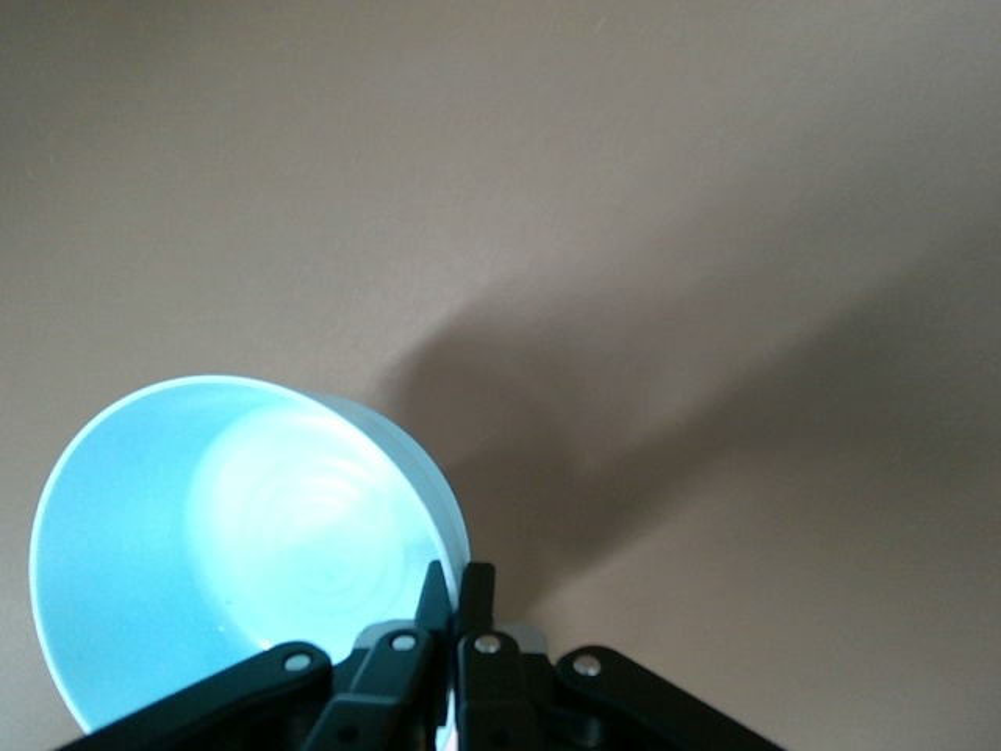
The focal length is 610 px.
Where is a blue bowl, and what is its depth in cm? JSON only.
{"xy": [227, 517], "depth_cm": 19.4}
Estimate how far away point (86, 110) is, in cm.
27.6
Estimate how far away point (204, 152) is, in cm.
26.8
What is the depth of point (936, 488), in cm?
23.3
